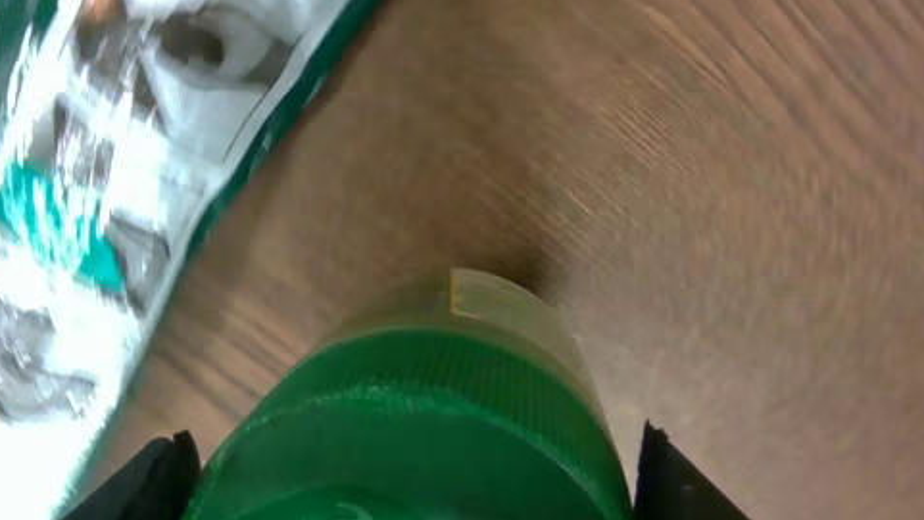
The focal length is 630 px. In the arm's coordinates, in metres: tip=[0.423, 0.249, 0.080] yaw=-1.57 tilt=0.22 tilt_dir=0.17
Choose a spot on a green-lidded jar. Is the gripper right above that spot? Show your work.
Green-lidded jar: at (413, 480)
Going straight down, the gripper lands at: (396, 479)
Gap right in the picture ≈ 0.002 m
Gap up in the picture ≈ 0.008 m
Picture right, in the arm's axes = (cos(yaw), sin(yaw)) = (cos(-1.57), sin(-1.57)) = (0.001, -1.000)
Picture up, in the arm's axes = (-sin(yaw), cos(yaw)) = (1.000, 0.001)
Move = gap right × picture right + gap up × picture up = 0.002 × (0.001, -1.000) + 0.008 × (1.000, 0.001) = (0.008, -0.002) m
Goal = tip + move = (0.423, 0.249) + (0.008, -0.002) = (0.431, 0.247) m
Distance to move = √(0.008² + (-0.002)²) = 0.008 m
Lined up (within 0.02 m)? 0.008 < 0.02, so yes
